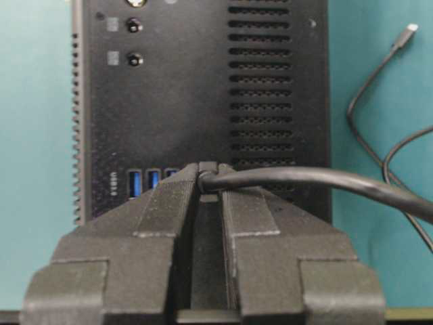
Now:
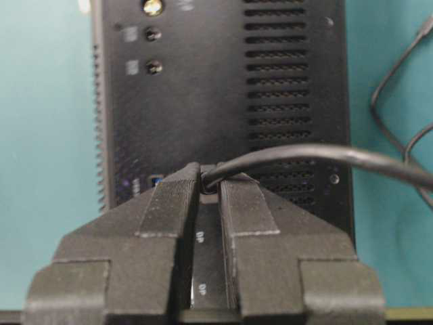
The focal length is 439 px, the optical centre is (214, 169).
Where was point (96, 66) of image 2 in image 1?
[75, 55]
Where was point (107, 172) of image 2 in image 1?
[84, 164]
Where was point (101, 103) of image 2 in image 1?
[78, 93]
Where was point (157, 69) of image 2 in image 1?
[139, 61]
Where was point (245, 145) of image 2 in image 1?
[225, 142]
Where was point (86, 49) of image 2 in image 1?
[64, 46]
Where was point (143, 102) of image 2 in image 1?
[123, 94]
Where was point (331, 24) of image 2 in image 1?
[314, 25]
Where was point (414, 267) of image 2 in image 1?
[385, 275]
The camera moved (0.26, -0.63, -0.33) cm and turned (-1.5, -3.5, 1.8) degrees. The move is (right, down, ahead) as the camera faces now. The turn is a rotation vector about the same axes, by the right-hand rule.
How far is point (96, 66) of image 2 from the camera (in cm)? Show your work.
In image 1: (75, 55)
Lens distortion: small
Without the rotation = (75, 55) rotated by (1.5, 3.5, -1.8) degrees = (99, 49)
Disparity in y = 49 - 66 = -17 px
Pixels from centre = 49 - 169 = -120 px
Depth = (focal length * move down - pixels from centre * move ahead) / disparity = (439 * (-0.63) - (-120) * (-0.33)) / (-17) = (-276.57 - 39.6) / (-17) = -316.17 / (-17) = 18.6 cm
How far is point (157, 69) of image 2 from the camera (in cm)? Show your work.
In image 1: (139, 61)
Lens distortion: small
Without the rotation = (139, 61) rotated by (1.5, 3.5, -1.8) degrees = (162, 52)
Disparity in y = 52 - 69 = -17 px
Pixels from centre = 52 - 169 = -117 px
Depth = (focal length * move down - pixels from centre * move ahead) / disparity = (439 * (-0.63) - (-117) * (-0.33)) / (-17) = (-276.57 - 38.61) / (-17) = -315.18 / (-17) = 18.5 cm
